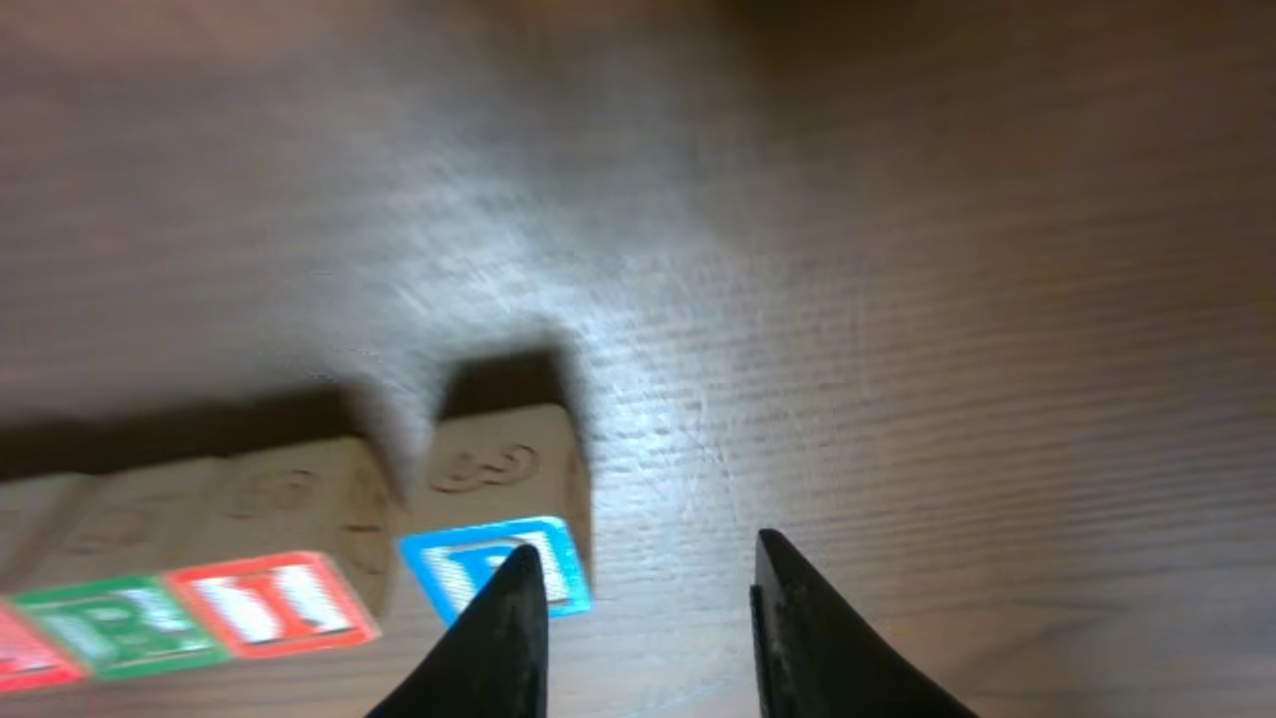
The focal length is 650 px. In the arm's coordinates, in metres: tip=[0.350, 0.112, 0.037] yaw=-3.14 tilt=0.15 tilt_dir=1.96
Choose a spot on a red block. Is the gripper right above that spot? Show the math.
Red block: pixel (276, 605)
Spot straight below the gripper: (619, 401)
Gap right in the image ≈ -0.066 m
Gap up in the image ≈ -0.025 m
Image right, in the arm's axes = (cos(yaw), sin(yaw)) = (cos(-3.14), sin(-3.14)) = (-1.000, -0.002)
Image up, in the arm's axes = (-sin(yaw), cos(yaw)) = (0.002, -1.000)
Move = gap right × image right + gap up × image up = -0.066 × (-1.000, -0.002) + (-0.025) × (0.002, -1.000) = (0.066, 0.025) m
Goal = tip + move = (0.350, 0.112) + (0.066, 0.025) = (0.416, 0.137) m
Length of the move = √(0.066² + 0.025²) = 0.071 m
Lined up (within 0.02 m)? 0.071 ≥ 0.02, so no
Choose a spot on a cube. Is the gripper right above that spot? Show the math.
Cube: pixel (503, 481)
Spot straight below the gripper: (619, 401)
Gap right in the image ≈ -0.022 m
Gap up in the image ≈ -0.003 m
Image right, in the arm's axes = (cos(yaw), sin(yaw)) = (cos(-3.14), sin(-3.14)) = (-1.000, -0.002)
Image up, in the arm's axes = (-sin(yaw), cos(yaw)) = (0.002, -1.000)
Move = gap right × image right + gap up × image up = -0.022 × (-1.000, -0.002) + (-0.003) × (0.002, -1.000) = (0.022, 0.003) m
Goal = tip + move = (0.350, 0.112) + (0.022, 0.003) = (0.372, 0.115) m
Length of the move = √(0.022² + 0.003²) = 0.022 m
Lined up (within 0.02 m)? 0.022 ≥ 0.02, so no
